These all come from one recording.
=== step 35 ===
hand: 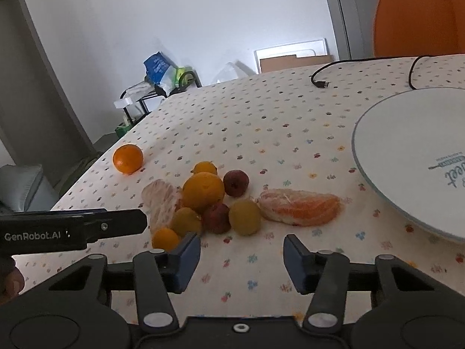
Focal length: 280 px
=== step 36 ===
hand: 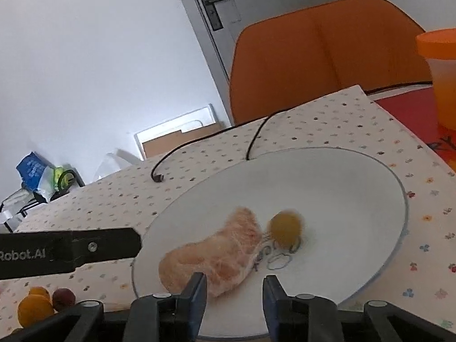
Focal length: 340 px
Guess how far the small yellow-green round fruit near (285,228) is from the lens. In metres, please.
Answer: about 0.247 m
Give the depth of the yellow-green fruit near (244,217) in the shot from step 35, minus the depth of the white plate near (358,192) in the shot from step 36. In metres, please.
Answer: -0.037 m
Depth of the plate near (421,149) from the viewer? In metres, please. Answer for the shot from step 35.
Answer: about 0.222 m
